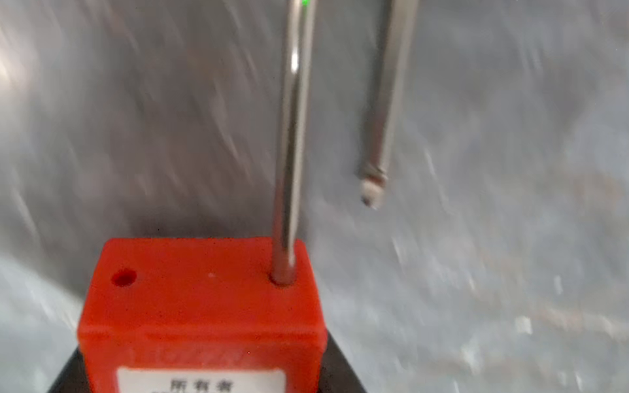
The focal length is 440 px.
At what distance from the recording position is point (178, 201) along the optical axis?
86 millimetres

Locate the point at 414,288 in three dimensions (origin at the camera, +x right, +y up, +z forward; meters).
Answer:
(0.022, -0.019, 0.122)

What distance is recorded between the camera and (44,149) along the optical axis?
7.1 centimetres

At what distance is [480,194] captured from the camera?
0.109 meters

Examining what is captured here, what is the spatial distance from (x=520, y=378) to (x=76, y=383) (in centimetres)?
13.1

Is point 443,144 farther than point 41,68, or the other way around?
point 443,144

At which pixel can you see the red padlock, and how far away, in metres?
(199, 312), 0.071 metres

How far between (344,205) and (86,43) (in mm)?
61

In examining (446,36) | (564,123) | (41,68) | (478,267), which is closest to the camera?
(41,68)

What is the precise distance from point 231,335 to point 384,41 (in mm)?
52

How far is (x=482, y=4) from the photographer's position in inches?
3.21

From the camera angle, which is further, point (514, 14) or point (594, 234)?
point (594, 234)

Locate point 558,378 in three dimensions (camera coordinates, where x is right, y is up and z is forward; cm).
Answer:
(6.8, -4.8, 16.5)

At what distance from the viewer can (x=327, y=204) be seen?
98 mm

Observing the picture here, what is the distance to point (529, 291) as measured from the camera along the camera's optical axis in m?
0.135

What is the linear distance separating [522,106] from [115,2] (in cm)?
8.0

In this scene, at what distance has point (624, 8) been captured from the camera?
9.1cm

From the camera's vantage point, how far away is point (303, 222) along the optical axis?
0.099 metres
